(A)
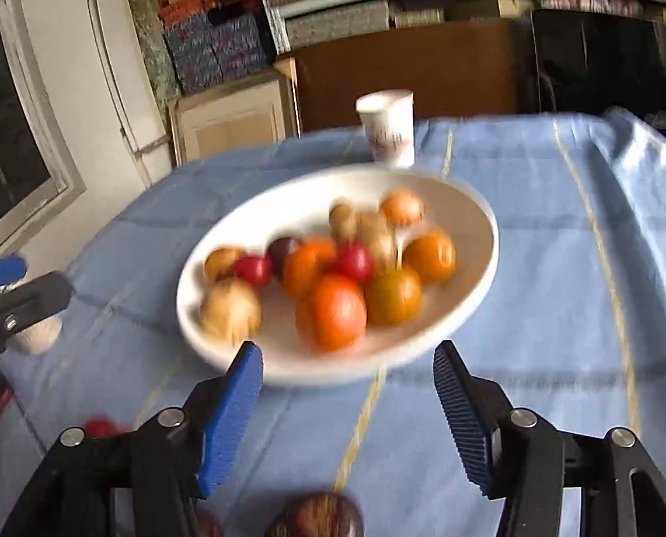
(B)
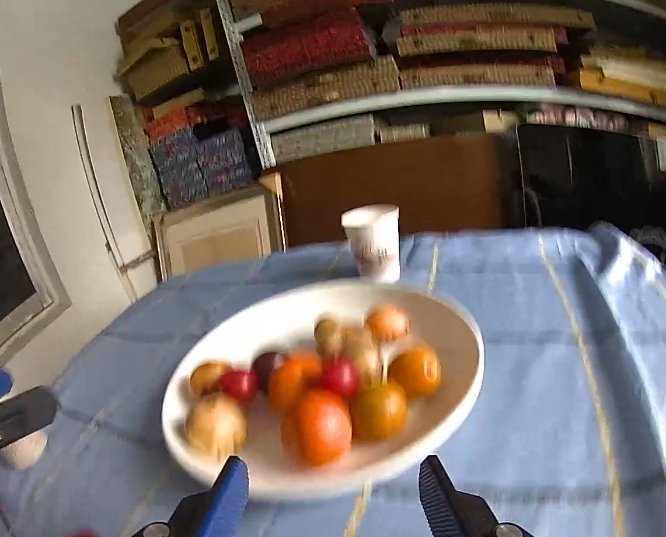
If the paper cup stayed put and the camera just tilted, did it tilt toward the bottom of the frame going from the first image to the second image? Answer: No.
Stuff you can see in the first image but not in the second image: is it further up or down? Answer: Down.
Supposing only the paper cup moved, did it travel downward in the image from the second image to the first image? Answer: No.
